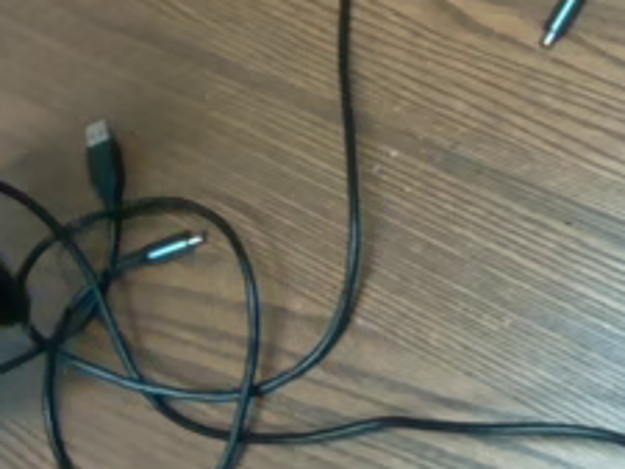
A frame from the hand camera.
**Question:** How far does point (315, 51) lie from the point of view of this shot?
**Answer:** Around 18.2 inches

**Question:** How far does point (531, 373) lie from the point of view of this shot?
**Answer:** Around 14.6 inches

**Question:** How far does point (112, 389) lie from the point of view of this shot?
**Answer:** Around 18.3 inches

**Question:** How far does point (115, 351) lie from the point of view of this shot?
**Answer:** Around 18.5 inches

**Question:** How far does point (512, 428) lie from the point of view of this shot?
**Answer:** Around 14.0 inches

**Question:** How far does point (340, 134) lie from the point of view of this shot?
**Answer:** Around 17.4 inches

